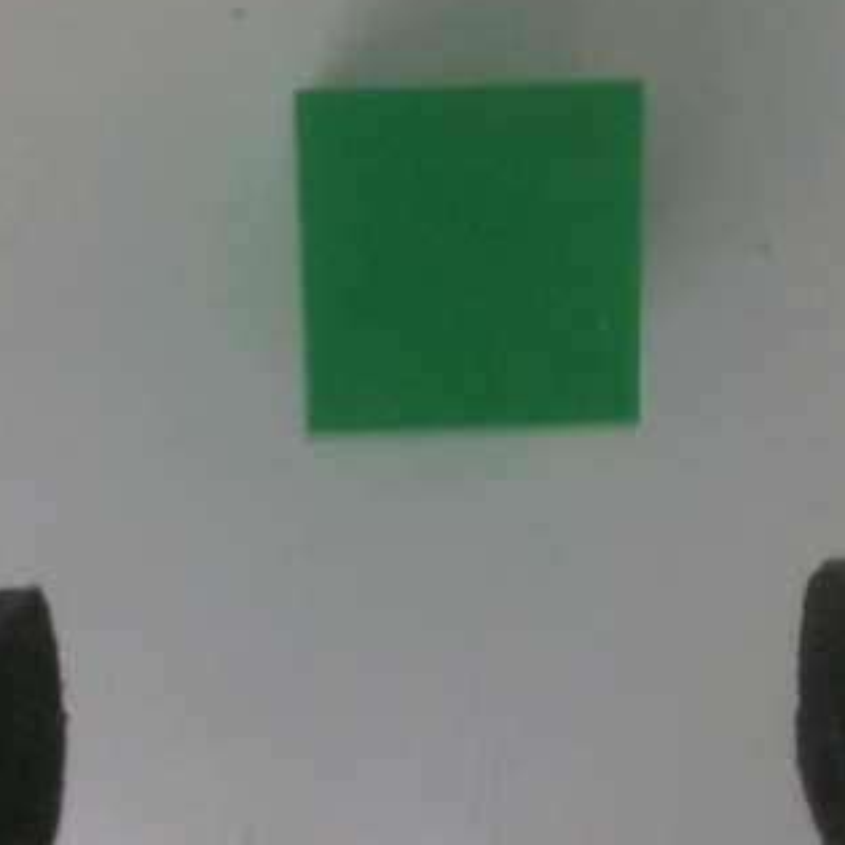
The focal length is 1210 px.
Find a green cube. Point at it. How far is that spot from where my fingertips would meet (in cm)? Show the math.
Where the fingertips would meet: pixel (451, 660), depth ≈ 11.9 cm
Green cube: pixel (468, 183), depth ≈ 16.9 cm
Ahead = object depth - fingertip depth = 16.9 - 11.9 = 5.0 cm
Right of the fingertips ≈ 0.4 cm
Down from the fingertips ≈ -5.4 cm
Total distance = sqrt(ahead^2 + right^2 + down^2) = sqrt(5.0^2 + 0.4^2 + (-5.4)^2) = 7.4 cm
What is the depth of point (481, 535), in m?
0.230
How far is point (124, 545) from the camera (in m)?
0.228
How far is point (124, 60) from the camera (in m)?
0.215
